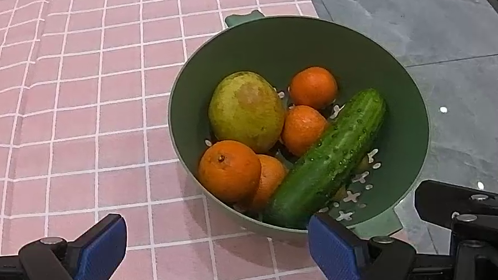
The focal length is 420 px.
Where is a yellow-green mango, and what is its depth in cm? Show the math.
Location: (244, 110)
Opposite edges: (210, 98), (284, 122)
Span in pixels = √((284 - 210)² + (122 - 98)²) = 78 px
Actual span ≈ 6.2 cm
Depth = focal length × actual span / span in pixels = 420 × 6.2 / 78 = 33.4 cm
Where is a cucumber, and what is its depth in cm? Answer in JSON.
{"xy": [330, 160], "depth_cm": 29.2}
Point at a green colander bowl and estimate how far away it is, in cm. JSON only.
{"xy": [403, 85], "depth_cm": 32.4}
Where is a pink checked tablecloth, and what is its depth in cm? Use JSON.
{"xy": [49, 63], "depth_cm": 44.9}
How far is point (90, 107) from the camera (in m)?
0.411
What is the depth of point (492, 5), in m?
1.123
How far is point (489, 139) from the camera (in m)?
0.840
